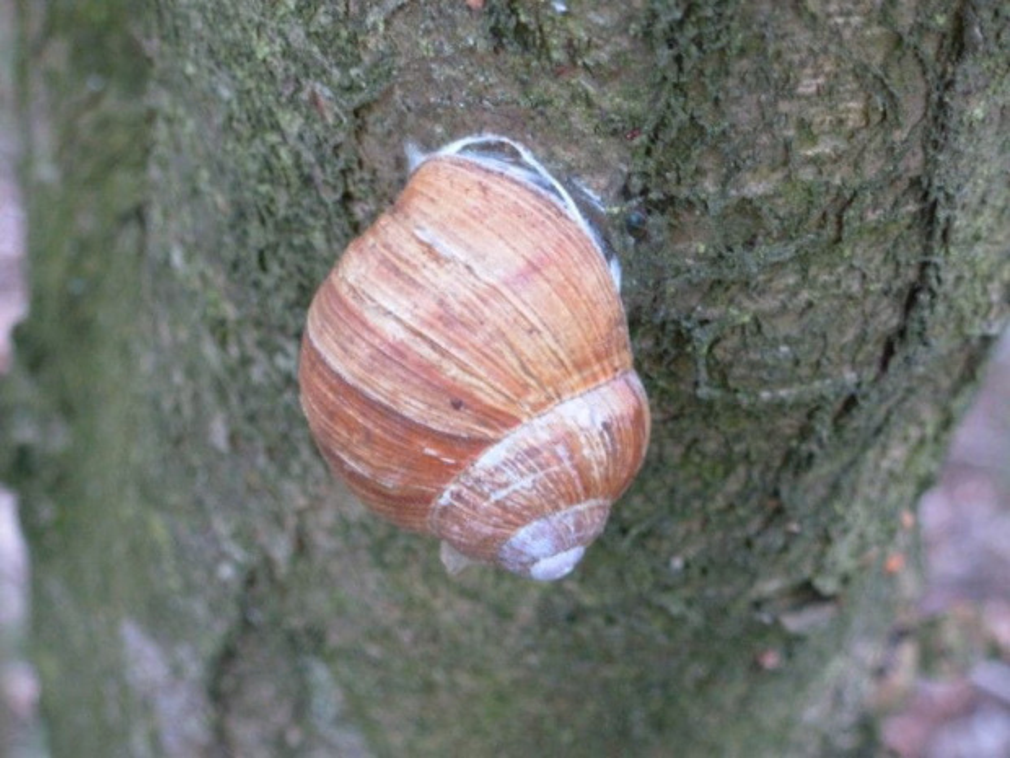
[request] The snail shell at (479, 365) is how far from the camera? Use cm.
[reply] 14.0 centimeters.
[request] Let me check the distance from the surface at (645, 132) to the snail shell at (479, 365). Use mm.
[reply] 27 millimeters.
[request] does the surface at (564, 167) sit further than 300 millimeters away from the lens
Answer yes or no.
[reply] No.
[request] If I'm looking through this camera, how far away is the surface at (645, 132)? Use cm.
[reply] 14.3 centimeters.
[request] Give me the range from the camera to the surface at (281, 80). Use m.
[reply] 0.155 meters.
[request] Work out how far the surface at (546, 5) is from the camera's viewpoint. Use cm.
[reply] 13.7 centimeters.
